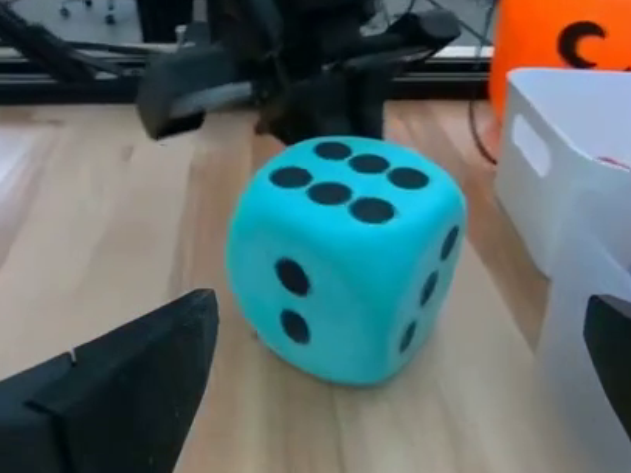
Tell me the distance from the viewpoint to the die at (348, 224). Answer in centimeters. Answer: About 16.9 cm
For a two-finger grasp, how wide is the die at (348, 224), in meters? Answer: About 0.096 m
